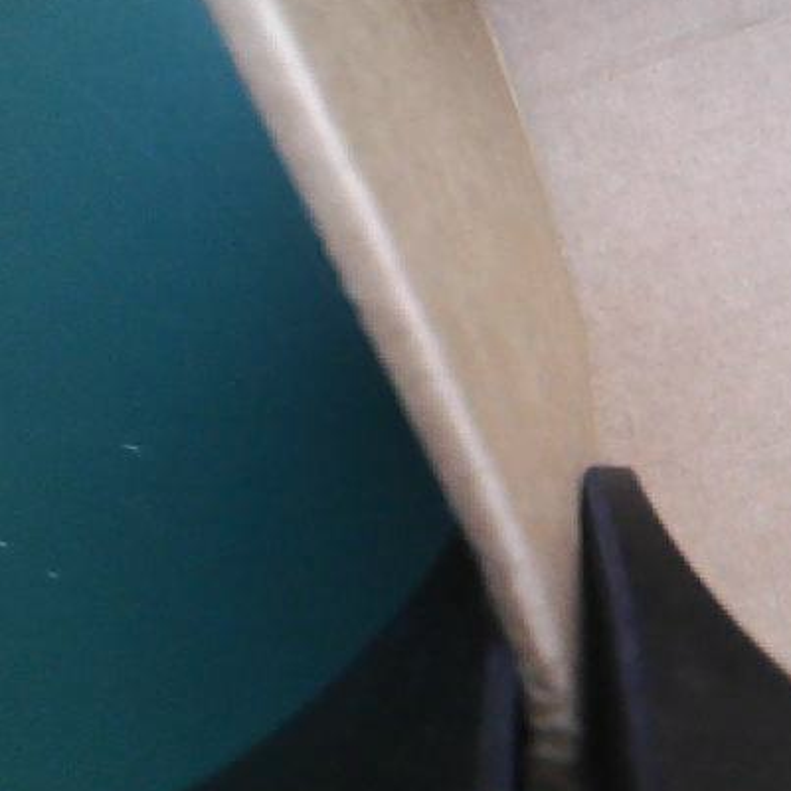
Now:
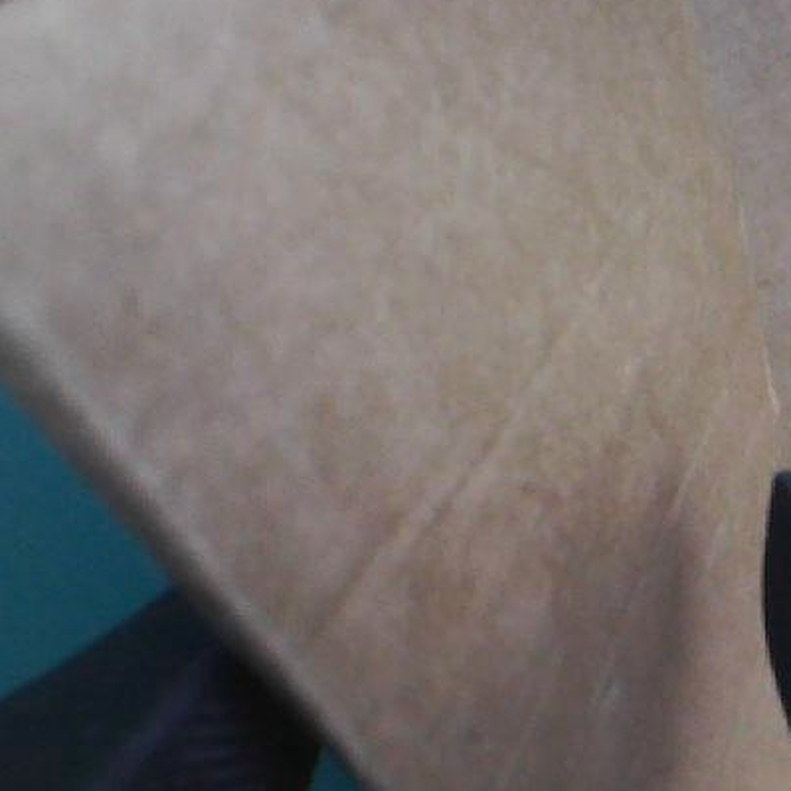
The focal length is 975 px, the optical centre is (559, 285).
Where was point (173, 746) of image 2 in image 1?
on the gripper
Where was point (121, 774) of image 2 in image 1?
on the gripper
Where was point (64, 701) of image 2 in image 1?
on the gripper
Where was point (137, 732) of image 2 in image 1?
on the gripper
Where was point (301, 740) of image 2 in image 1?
on the gripper
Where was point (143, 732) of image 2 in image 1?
on the gripper
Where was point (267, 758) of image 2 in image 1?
on the gripper
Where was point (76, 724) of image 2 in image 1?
on the gripper
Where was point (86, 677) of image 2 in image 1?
on the gripper
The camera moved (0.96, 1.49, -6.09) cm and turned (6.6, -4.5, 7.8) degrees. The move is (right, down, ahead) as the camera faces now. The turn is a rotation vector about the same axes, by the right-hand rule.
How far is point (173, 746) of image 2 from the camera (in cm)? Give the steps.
Match in image 1: it moves with the camera, so can't triangulate
Depth by eye: about 6.7 cm
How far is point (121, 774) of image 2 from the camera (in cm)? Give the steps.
Match in image 1: it moves with the camera, so can't triangulate
Depth by eye: about 6.1 cm
